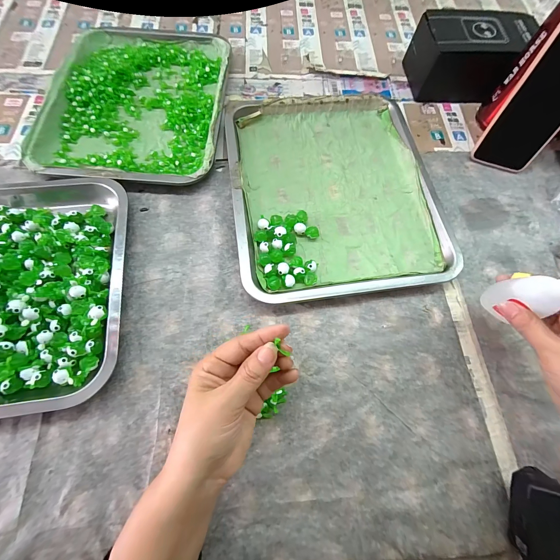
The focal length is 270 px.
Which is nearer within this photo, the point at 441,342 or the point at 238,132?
the point at 441,342

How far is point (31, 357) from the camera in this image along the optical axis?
267 millimetres

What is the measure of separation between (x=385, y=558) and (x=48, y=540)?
283 millimetres

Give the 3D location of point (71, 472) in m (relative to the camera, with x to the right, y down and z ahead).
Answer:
(-0.187, 0.172, 0.247)

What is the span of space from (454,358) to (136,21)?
2.367 ft

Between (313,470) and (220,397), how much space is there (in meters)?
0.14

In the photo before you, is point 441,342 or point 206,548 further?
point 441,342

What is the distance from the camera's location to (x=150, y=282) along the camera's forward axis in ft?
1.05

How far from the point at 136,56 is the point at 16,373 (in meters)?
0.47

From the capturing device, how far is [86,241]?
31.4 centimetres

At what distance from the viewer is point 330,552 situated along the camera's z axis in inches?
9.27

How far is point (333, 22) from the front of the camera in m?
0.51

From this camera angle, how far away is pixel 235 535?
23.5 cm

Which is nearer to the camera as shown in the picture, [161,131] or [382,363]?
[382,363]

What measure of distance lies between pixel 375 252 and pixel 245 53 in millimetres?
419

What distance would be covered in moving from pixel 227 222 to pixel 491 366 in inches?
13.64

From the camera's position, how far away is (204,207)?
1.169ft

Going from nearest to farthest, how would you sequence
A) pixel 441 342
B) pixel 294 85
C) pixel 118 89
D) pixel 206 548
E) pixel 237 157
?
pixel 206 548 → pixel 441 342 → pixel 237 157 → pixel 118 89 → pixel 294 85

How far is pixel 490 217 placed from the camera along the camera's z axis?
0.37m

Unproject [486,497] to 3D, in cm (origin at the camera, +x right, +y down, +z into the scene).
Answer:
(19.0, 20.0, 25.2)

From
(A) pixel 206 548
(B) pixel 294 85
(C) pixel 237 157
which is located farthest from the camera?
(B) pixel 294 85

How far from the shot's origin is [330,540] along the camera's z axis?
23.8 centimetres

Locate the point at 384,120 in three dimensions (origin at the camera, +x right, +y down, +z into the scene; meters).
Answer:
(0.161, -0.245, 0.421)
